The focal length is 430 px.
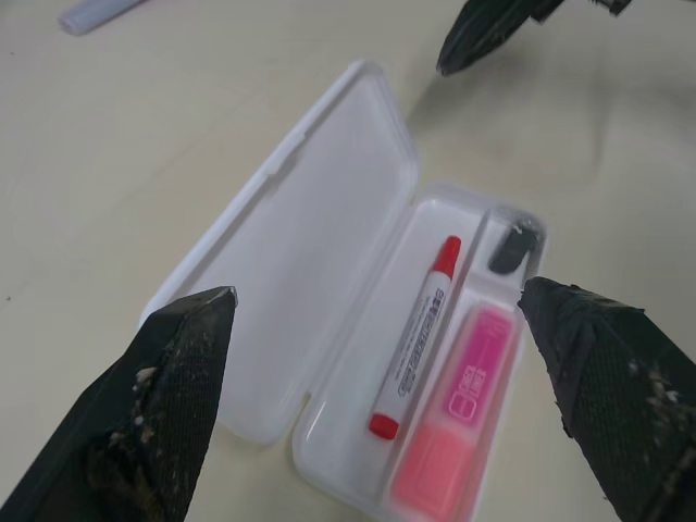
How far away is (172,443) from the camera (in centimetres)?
6.6

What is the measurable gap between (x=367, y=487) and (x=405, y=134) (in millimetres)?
198

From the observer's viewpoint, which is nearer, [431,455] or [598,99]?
[431,455]

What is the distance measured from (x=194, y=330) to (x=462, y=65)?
9.77 inches

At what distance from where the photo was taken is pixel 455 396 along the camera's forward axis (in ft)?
0.679

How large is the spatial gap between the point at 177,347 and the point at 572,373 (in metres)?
0.072

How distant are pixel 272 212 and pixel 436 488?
5.53 inches

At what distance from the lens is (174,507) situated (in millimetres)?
67

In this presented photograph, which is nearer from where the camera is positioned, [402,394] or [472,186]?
[402,394]

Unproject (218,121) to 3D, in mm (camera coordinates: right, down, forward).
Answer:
(-102, -112, 334)

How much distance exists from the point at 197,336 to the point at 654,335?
0.257 ft

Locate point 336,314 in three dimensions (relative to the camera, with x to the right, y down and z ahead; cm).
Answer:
(-0.6, 2.7, 22.7)

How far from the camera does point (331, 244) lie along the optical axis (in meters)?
0.221

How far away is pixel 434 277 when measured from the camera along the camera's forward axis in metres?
0.244

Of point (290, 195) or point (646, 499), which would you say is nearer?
point (646, 499)

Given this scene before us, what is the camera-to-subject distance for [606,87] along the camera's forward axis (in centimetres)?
36.4

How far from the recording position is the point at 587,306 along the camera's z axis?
0.260 feet

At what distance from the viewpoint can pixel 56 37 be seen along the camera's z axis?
0.392m

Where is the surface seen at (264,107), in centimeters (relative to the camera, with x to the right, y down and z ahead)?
(-6.7, -12.7, 34.5)

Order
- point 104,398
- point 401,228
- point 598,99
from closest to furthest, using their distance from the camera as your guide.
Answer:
point 104,398 < point 401,228 < point 598,99

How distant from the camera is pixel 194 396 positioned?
0.075m

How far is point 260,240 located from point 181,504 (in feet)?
0.412

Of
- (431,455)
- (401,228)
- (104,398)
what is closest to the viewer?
(104,398)
